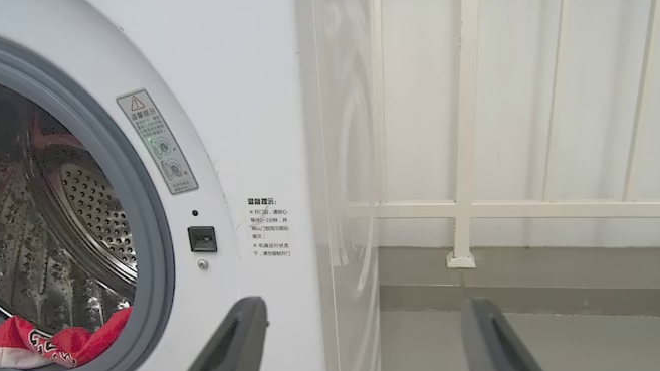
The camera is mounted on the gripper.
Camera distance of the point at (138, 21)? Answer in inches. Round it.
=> The camera is 14in from the point at (138, 21).
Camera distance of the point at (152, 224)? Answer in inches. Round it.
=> The camera is 16in from the point at (152, 224).
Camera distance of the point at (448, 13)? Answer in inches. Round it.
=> The camera is 51in from the point at (448, 13).
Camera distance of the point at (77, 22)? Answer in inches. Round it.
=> The camera is 15in from the point at (77, 22).
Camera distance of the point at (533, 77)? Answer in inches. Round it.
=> The camera is 52in from the point at (533, 77).
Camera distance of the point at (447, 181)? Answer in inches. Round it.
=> The camera is 54in from the point at (447, 181).
